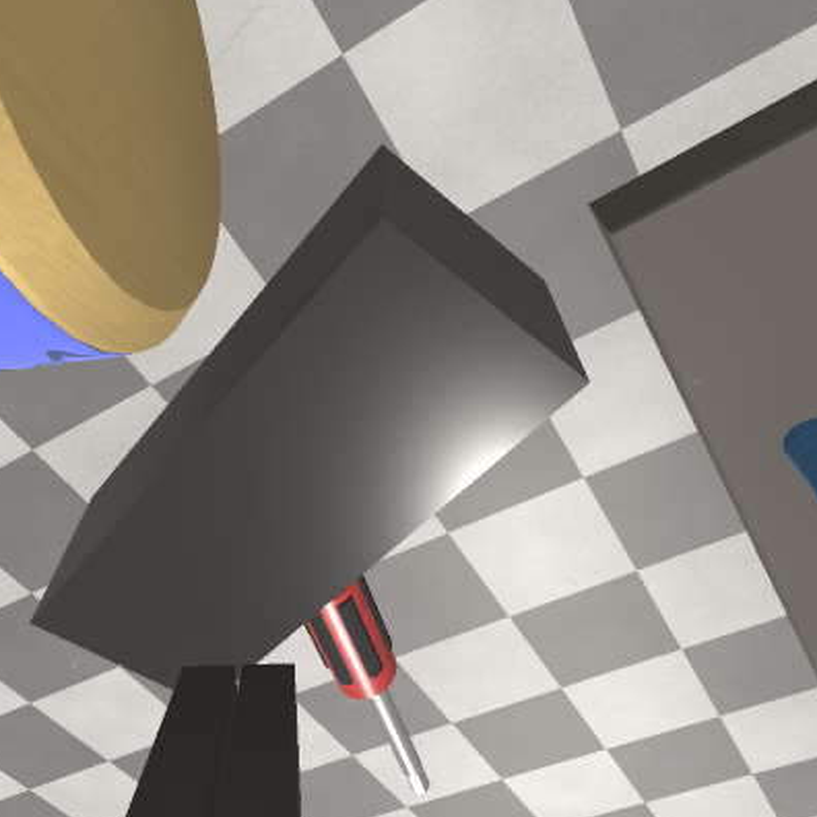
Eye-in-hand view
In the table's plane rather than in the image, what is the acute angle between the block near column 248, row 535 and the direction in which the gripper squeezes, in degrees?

51°

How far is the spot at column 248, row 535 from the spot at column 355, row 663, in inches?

2.5 inches

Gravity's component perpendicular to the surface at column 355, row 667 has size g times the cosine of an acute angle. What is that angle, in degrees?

7°

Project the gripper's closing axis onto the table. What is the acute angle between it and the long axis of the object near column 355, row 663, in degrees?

73°

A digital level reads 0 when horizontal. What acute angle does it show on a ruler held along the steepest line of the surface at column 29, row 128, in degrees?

90°

